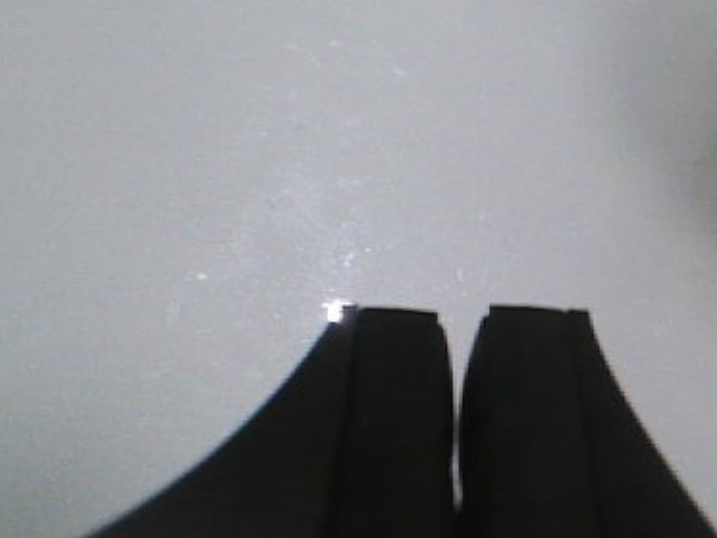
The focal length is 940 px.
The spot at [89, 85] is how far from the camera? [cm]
Roughly 43.3 cm.

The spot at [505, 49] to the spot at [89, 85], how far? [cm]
Roughly 19.6 cm.

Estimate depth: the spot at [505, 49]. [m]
Roughly 0.457 m.

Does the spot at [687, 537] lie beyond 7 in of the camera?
No.

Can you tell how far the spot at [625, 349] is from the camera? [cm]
Roughly 36.3 cm.

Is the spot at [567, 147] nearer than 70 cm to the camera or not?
Yes.

